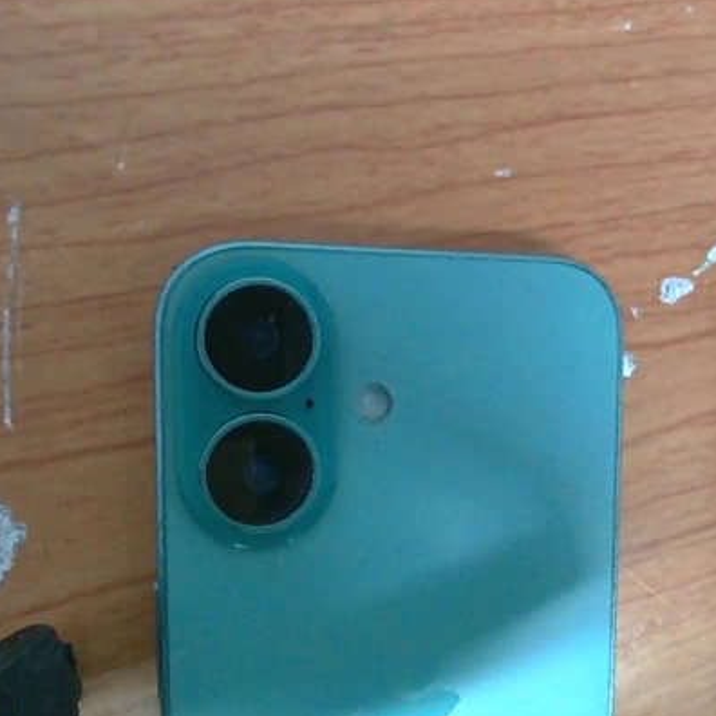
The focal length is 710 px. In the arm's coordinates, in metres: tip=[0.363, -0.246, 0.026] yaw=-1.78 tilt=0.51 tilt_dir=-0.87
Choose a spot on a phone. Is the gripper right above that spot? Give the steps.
Phone: pixel (387, 422)
Going straight down, the gripper lands at: (386, 646)
Gap right in the image ≈ 0.000 m
Gap up in the image ≈ 0.034 m
Image right, in the arm's axes = (cos(yaw), sin(yaw)) = (cos(-1.78), sin(-1.78)) = (-0.208, -0.978)
Image up, in the arm's axes = (-sin(yaw), cos(yaw)) = (0.978, -0.208)
Move = gap right × image right + gap up × image up = 0.000 × (-0.208, -0.978) + 0.034 × (0.978, -0.208) = (0.033, -0.007) m
New position = tip + move = (0.363, -0.246) + (0.033, -0.007) = (0.396, -0.253) m
Length of the move = √(0.033² + (-0.007)²) = 0.034 m
Lined up (within 0.02 m)? 0.034 ≥ 0.02, so no
